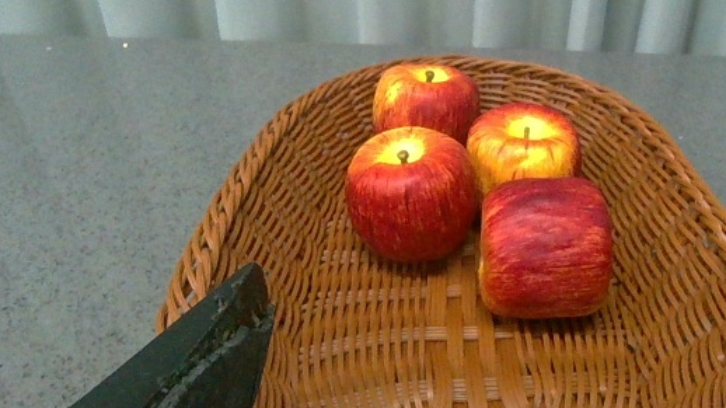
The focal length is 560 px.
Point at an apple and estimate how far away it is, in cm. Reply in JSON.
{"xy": [545, 240], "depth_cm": 24.5}
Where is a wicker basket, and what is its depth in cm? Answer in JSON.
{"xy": [395, 380], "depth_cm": 24.7}
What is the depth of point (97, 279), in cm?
31.4
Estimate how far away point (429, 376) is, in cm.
25.0
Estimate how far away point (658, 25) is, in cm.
64.0
